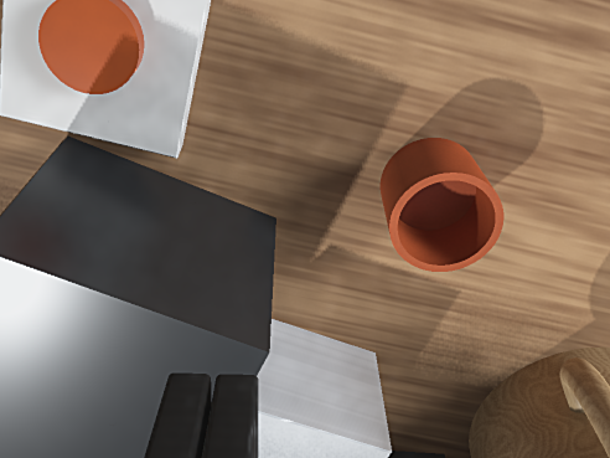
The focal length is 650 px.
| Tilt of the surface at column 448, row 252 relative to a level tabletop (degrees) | 89 |
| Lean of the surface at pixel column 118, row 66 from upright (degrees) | 90 |
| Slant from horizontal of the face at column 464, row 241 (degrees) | 89 |
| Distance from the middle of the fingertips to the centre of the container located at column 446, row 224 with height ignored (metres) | 0.060 |
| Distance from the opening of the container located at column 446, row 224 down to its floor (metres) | 0.022 |
